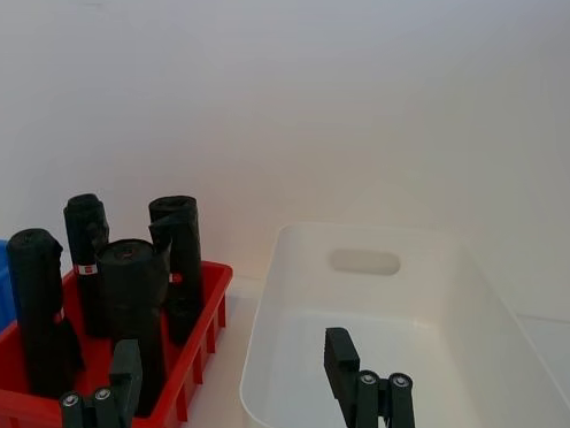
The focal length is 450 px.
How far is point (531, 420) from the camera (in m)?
0.306
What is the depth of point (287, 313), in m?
0.536
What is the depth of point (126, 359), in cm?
15.6
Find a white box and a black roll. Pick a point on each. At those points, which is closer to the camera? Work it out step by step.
White box: pixel (422, 314), depth ~ 51.0 cm
Black roll: pixel (52, 349), depth ~ 39.6 cm
Compare the depths: 39.6 < 51.0
Answer: black roll
